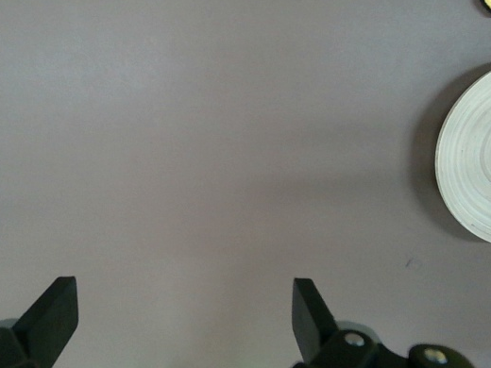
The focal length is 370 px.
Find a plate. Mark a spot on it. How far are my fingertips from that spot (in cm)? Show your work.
Where the fingertips would meet: at (184, 299), depth ≈ 16.4 cm
Plate: at (472, 141), depth ≈ 57.0 cm
Forward = object depth - fingertip depth = 57.0 - 16.4 = 40.6 cm
Right of the fingertips ≈ 42.6 cm
Down from the fingertips ≈ -9.5 cm
Total distance = sqrt(forward^2 + right^2 + down^2) = sqrt(40.6^2 + 42.6^2 + (-9.5)^2) = 59.6 cm
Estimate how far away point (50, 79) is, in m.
0.590
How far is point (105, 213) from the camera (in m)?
0.628
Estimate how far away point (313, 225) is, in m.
0.623
